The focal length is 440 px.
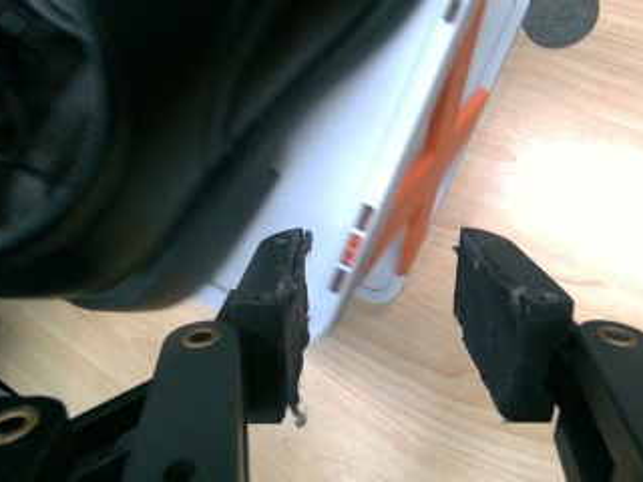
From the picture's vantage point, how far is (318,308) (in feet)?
0.564

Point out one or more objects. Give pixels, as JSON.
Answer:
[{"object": "shoe", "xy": [71, 131]}]

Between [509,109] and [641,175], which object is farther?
[509,109]

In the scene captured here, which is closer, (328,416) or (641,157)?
(641,157)

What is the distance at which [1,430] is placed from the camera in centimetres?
5.5

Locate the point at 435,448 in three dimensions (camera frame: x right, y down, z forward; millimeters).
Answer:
(86, 157, 324)

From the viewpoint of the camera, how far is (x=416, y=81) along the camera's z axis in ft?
0.536

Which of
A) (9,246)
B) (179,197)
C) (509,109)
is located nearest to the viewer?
(9,246)

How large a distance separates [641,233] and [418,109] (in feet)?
0.689

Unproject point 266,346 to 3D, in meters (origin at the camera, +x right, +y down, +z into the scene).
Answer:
(-0.009, 0.018, 0.074)

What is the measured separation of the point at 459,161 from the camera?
31.8 cm

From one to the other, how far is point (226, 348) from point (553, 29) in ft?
1.097

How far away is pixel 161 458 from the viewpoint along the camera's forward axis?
0.048 meters

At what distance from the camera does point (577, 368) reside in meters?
0.064

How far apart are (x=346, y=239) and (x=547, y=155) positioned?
205 millimetres

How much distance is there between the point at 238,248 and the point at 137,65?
0.294ft

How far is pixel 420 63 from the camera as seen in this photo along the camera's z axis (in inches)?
6.41

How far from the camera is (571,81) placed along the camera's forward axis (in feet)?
0.956
